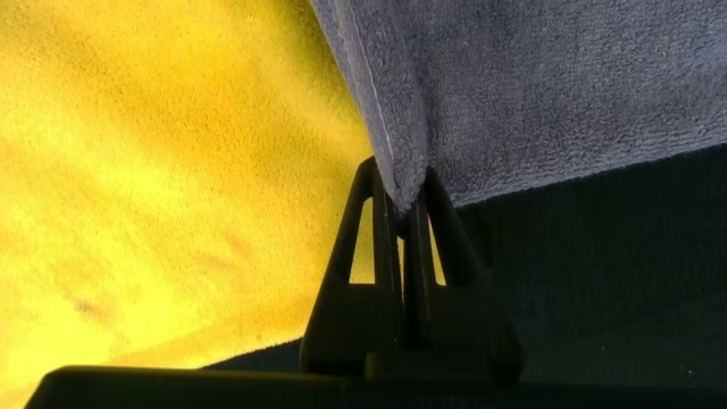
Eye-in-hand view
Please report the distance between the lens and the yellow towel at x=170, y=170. Around 0.148 metres.
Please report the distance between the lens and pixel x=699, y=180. Around 0.153 metres.
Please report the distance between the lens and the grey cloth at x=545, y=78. Around 0.140 metres.
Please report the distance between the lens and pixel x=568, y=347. Around 0.182 metres.
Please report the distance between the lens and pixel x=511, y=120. Around 0.145 metres.
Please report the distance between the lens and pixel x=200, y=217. Around 0.156 metres.
